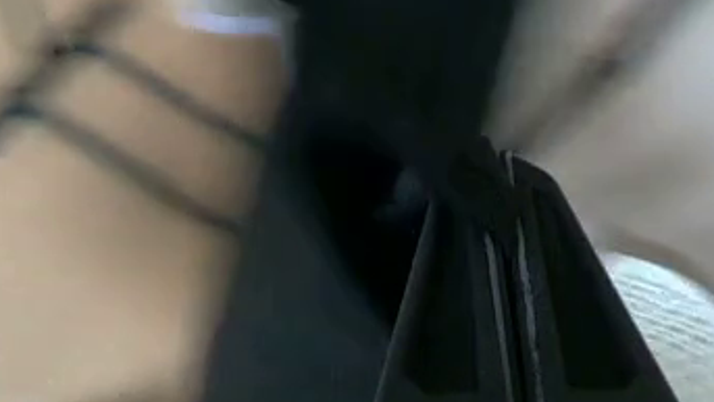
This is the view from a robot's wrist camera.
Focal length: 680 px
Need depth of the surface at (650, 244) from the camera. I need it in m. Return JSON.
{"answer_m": 1.26}

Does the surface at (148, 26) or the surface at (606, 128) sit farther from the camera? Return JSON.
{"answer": "surface at (148, 26)"}

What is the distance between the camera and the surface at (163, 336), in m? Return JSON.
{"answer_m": 1.19}

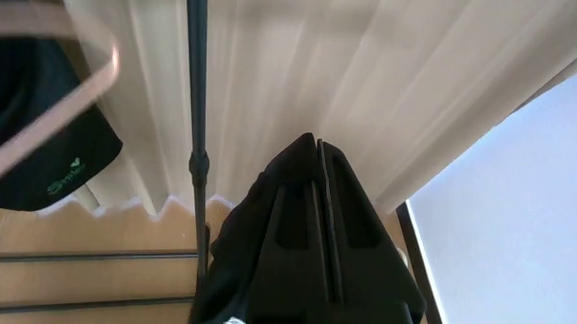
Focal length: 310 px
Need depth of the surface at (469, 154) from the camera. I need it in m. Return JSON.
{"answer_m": 1.15}

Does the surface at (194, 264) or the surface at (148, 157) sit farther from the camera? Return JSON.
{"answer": "surface at (194, 264)"}

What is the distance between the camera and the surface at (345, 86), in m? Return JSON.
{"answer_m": 0.82}

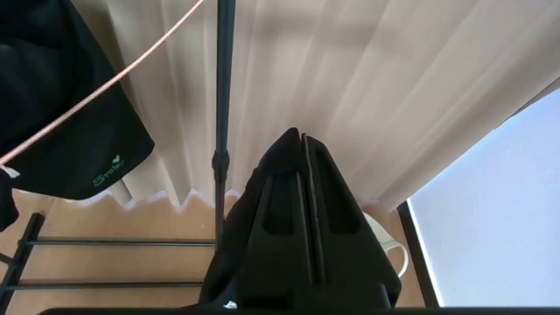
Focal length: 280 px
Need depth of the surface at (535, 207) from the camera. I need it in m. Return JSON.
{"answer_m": 0.87}

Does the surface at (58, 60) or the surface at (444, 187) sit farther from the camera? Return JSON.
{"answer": "surface at (444, 187)"}

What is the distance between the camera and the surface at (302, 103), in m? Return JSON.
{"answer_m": 0.86}

